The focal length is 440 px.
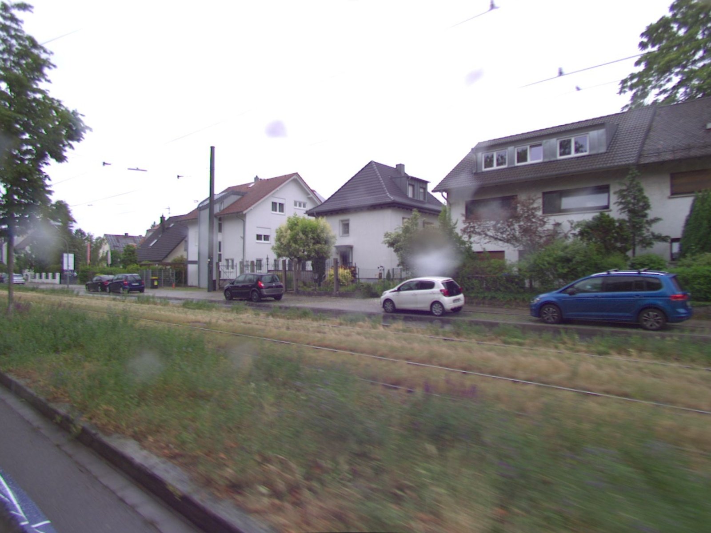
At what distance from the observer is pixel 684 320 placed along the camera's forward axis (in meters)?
12.2

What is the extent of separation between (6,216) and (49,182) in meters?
1.11

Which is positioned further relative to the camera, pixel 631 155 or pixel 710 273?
pixel 631 155

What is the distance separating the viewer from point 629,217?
2069 cm

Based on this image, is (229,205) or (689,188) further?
(229,205)

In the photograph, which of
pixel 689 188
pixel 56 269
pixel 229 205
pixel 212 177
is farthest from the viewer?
pixel 56 269

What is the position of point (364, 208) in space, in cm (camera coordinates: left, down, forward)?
(-71, -437, 3465)

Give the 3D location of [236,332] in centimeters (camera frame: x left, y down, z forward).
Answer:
(316, 170, 1180)

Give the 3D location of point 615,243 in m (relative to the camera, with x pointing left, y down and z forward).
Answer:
(-10.25, -0.89, 17.48)

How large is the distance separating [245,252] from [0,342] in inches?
1300

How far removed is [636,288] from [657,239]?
25.2ft

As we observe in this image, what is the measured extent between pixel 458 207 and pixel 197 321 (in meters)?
17.4

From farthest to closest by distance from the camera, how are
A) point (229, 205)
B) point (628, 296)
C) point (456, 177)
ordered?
point (229, 205)
point (456, 177)
point (628, 296)

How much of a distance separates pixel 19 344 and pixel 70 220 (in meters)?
5.27

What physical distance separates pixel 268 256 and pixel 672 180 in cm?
3225

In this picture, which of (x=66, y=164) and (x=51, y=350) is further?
(x=66, y=164)

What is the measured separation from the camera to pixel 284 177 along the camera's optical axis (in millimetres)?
44933

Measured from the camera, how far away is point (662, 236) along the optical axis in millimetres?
18825

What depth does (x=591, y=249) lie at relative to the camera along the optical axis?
55.3ft

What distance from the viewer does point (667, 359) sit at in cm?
820

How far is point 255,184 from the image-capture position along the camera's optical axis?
160 ft

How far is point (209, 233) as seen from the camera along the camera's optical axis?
42594 millimetres

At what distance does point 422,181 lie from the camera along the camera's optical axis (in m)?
37.8
